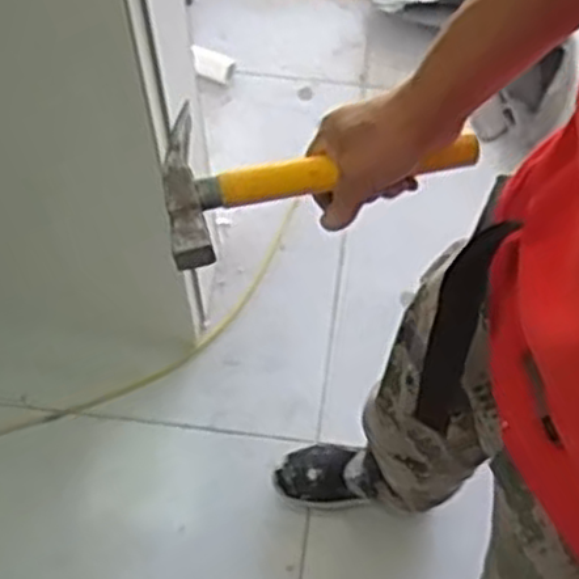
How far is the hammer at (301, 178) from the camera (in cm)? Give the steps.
Edge pixels: (169, 136), (477, 162)
Actual size parallel to the image plane ≈ 24.9 cm
Size in pixels = √((477 - 169)² + (162 - 136)²) = 309 px
Focal length ≈ 910 px
Distance from the camera = focal length × actual size / size in pixels = 910 × 24.9 / 309 = 73.3 cm
